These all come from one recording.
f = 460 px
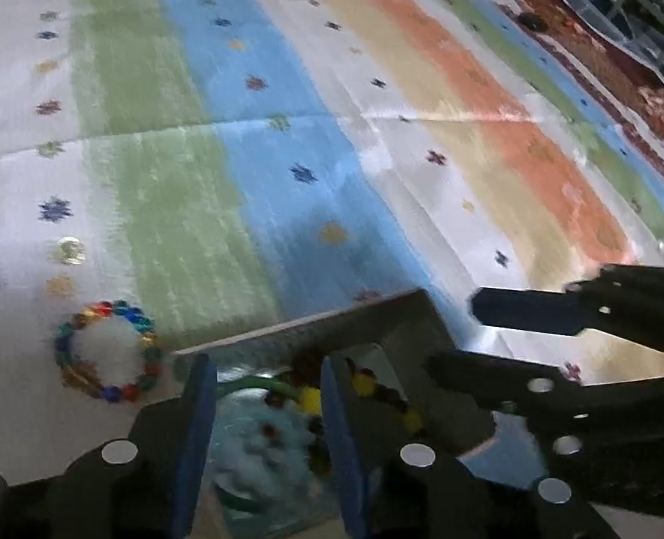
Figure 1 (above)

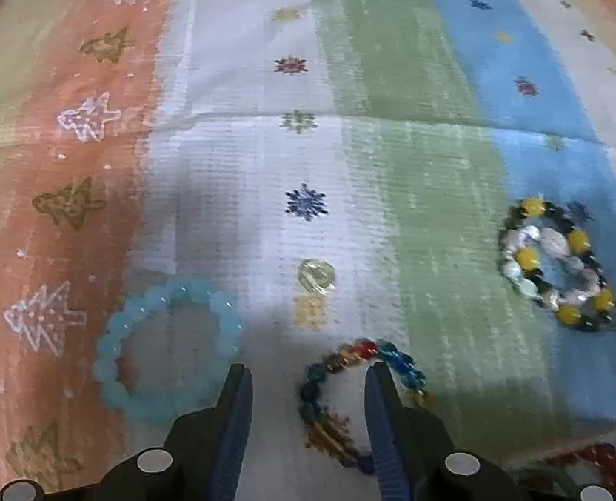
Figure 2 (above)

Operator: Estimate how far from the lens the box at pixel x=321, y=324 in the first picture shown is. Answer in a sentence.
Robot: The box at pixel x=321, y=324 in the first picture shown lies at roughly 22.8 cm from the camera.
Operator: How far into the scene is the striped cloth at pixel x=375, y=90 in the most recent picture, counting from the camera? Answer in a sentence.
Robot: Looking through the camera, the striped cloth at pixel x=375, y=90 in the most recent picture is about 29.8 cm away.
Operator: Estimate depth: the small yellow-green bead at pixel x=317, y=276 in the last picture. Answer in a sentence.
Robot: From the lens, the small yellow-green bead at pixel x=317, y=276 in the last picture is about 22.9 cm away.
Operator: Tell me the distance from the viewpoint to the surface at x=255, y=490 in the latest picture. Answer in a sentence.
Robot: The distance from the camera to the surface at x=255, y=490 in the latest picture is 17.4 cm.
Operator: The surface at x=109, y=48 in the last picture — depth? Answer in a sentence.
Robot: The photo places the surface at x=109, y=48 in the last picture at a depth of 28.8 cm.
